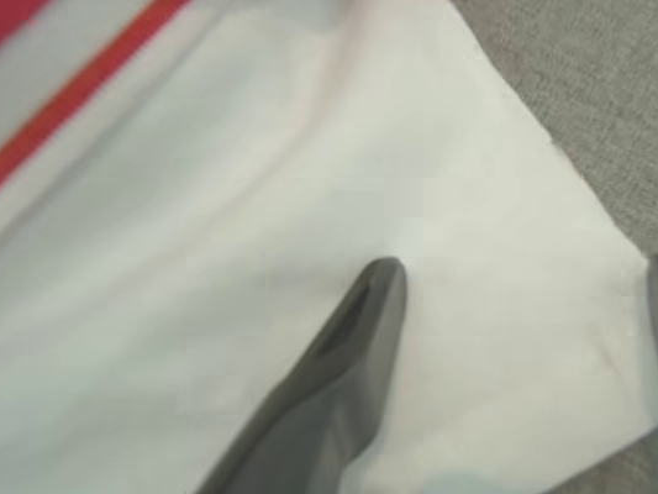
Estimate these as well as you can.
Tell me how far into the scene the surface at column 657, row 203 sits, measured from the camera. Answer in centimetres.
10.1cm.
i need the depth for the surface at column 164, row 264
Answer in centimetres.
The depth is 10.3cm.
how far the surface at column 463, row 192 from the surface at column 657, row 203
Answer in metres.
roughly 0.036m
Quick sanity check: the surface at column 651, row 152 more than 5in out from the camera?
Nope.
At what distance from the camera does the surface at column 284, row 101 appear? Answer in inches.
4.4in from the camera.
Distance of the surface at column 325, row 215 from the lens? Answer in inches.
The depth is 4.1in.
